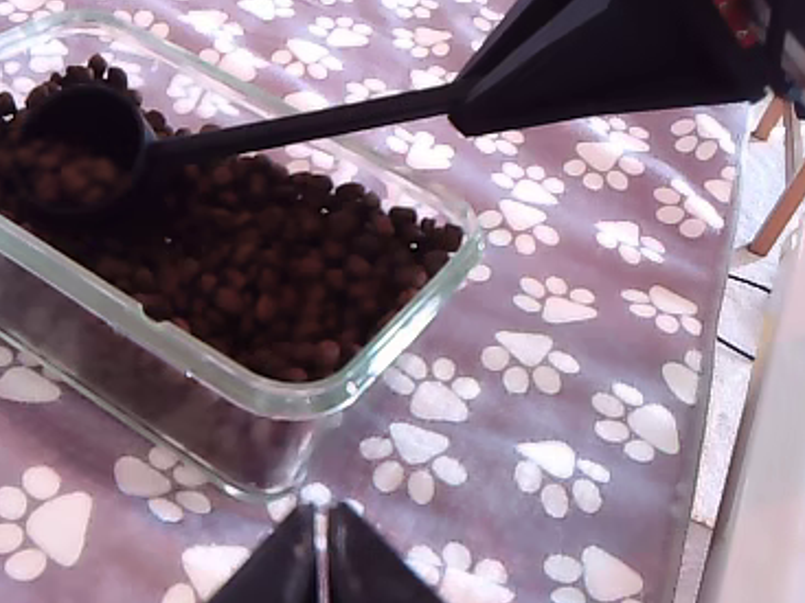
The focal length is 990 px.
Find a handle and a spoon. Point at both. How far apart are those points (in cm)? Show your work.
Handle: at (420, 104), depth ≈ 30.7 cm
Spoon: at (93, 119), depth ≈ 34.1 cm
Offset across the image ≈ 10.8 cm
Depth offset = 34.1 − 30.7 = 3.4 cm
Distance = √(offset across the image² + depth offset²) = √(10.8² + 3.4²) = 11.3 cm
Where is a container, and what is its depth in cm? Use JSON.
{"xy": [251, 428], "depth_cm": 27.6}
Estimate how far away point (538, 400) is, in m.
0.354
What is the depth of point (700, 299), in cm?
41.0
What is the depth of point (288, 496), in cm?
30.7
